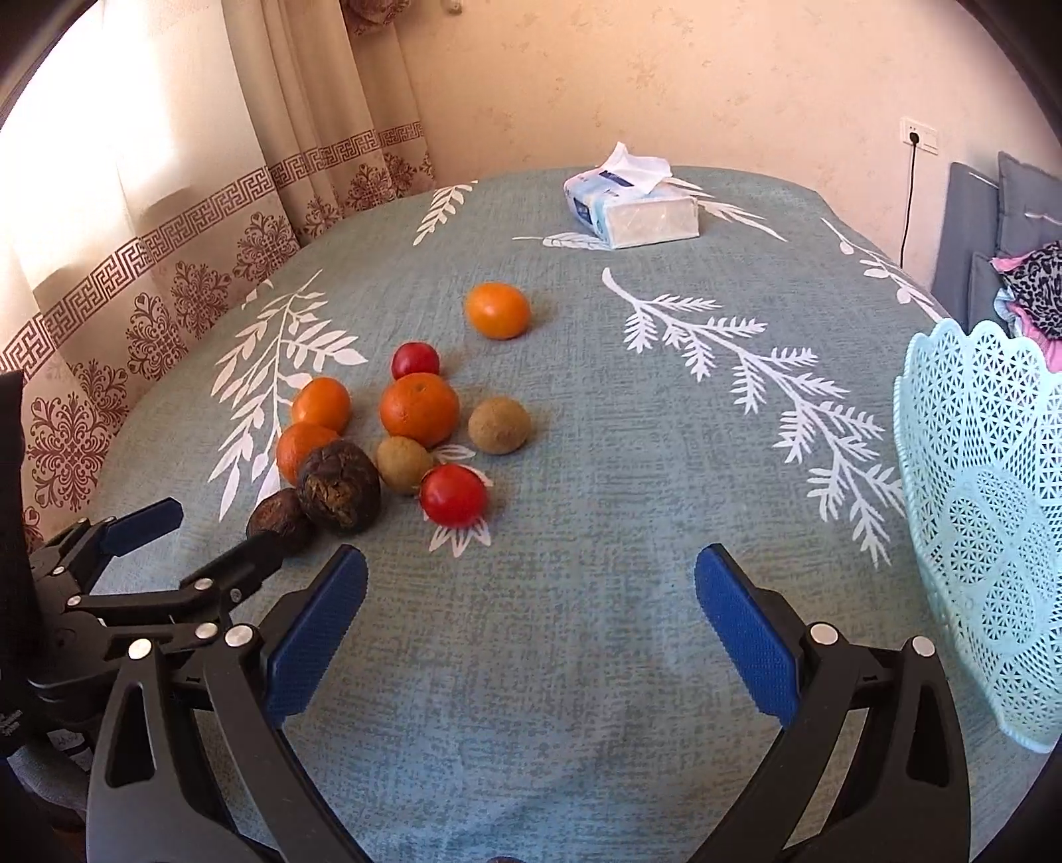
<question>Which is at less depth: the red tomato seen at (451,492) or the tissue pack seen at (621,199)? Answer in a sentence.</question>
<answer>When the red tomato seen at (451,492) and the tissue pack seen at (621,199) are compared by distance to the camera, the closer is the red tomato.</answer>
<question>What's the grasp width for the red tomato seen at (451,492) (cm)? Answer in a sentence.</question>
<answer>The red tomato seen at (451,492) has a width of 2.8 cm.</answer>
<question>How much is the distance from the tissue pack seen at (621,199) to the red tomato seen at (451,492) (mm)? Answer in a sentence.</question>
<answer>From the tissue pack seen at (621,199) to the red tomato seen at (451,492) it is 282 mm.</answer>
